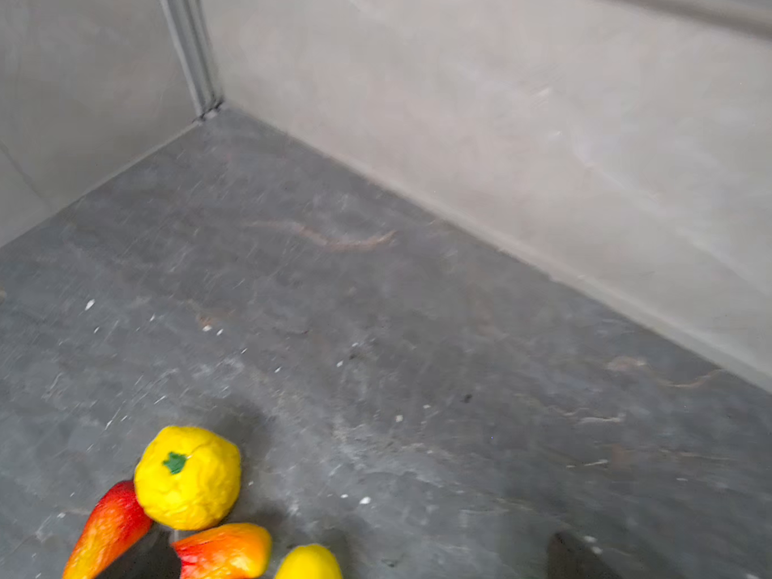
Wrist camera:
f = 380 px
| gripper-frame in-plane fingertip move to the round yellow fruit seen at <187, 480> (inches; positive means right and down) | -4.6, 4.3 |
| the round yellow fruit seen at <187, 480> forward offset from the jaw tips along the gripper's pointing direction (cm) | 12.1 |
